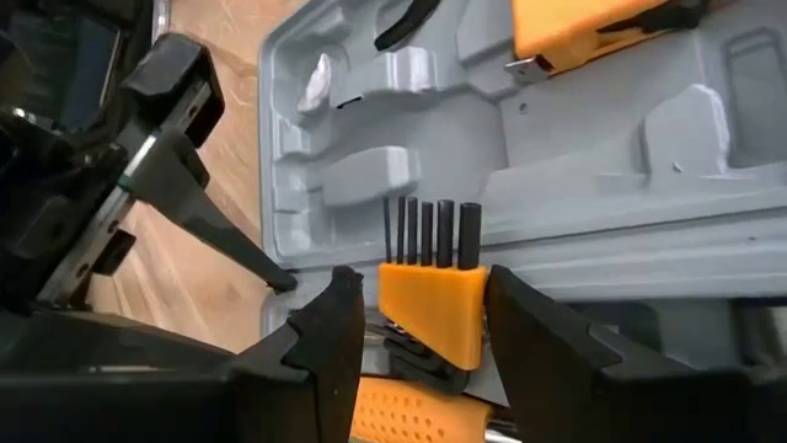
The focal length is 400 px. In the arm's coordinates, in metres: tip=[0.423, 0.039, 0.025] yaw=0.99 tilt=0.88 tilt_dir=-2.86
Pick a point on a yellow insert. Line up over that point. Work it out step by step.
Yellow insert: pixel (431, 295)
Spot straight below the gripper: (445, 290)
Error right in the image ≈ -0.006 m
Error up in the image ≈ -0.002 m
Image right, in the arm's axes = (cos(yaw), sin(yaw)) = (cos(0.99), sin(0.99)) = (0.549, 0.836)
Image up, in the arm's axes = (-sin(yaw), cos(yaw)) = (-0.836, 0.549)
Move = error right · image right + error up · image up = -0.006 · (0.549, 0.836) + (-0.002) · (-0.836, 0.549) = (-0.002, -0.006) m
Target = tip + move = (0.423, 0.039) + (-0.002, -0.006) = (0.421, 0.033) m
Distance to move = √((-0.002)² + (-0.006)²) = 0.006 m
Lined up before moving (within 0.02 m)? 0.006 < 0.02, so yes
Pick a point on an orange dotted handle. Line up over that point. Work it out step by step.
Orange dotted handle: pixel (406, 414)
Spot straight below the gripper: (445, 290)
Error right in the image ≈ -0.026 m
Error up in the image ≈ -0.040 m
Image right, in the arm's axes = (cos(yaw), sin(yaw)) = (cos(0.99), sin(0.99)) = (0.549, 0.836)
Image up, in the arm's axes = (-sin(yaw), cos(yaw)) = (-0.836, 0.549)
Move = error right · image right + error up · image up = -0.026 · (0.549, 0.836) + (-0.040) · (-0.836, 0.549) = (0.019, -0.044) m
Target = tip + move = (0.423, 0.039) + (0.019, -0.044) = (0.442, -0.005) m
Distance to move = √(0.019² + (-0.044)²) = 0.048 m
Lined up before moving (within 0.02 m)? 0.048 ≥ 0.02, so no
